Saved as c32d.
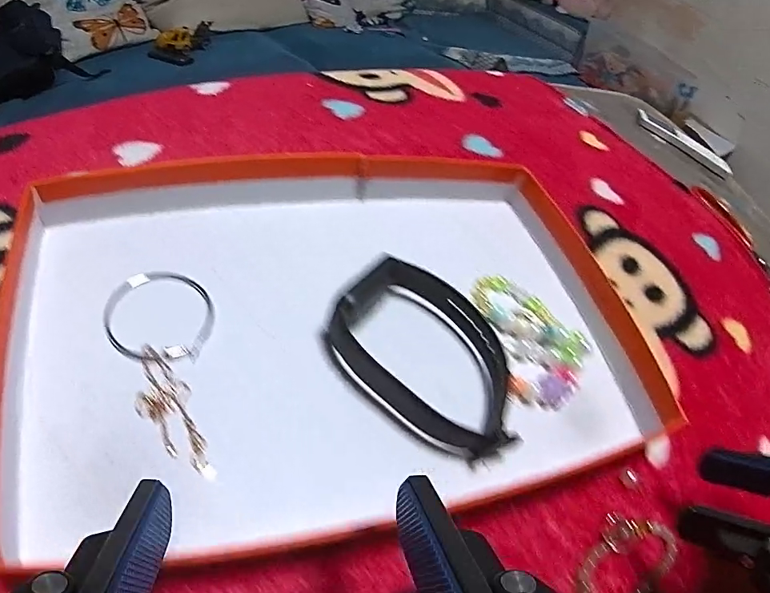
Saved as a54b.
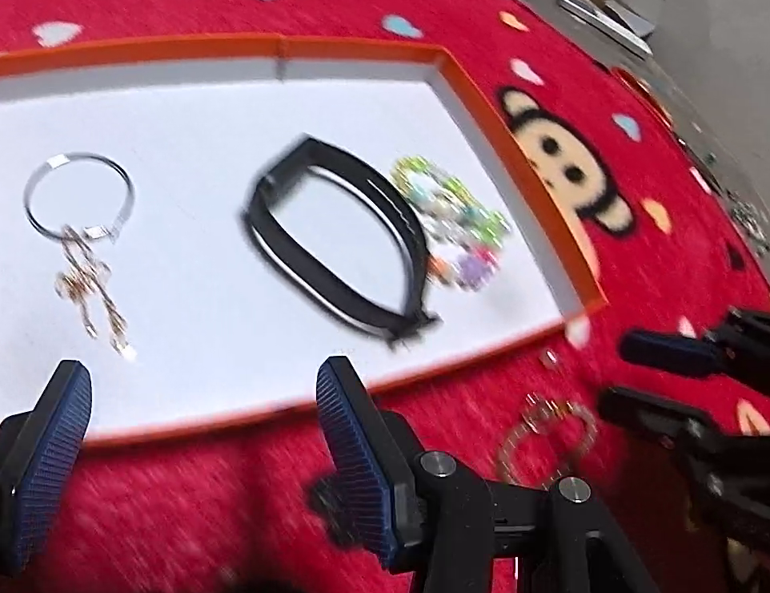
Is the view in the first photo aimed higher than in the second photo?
yes

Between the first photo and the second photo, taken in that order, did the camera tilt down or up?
down

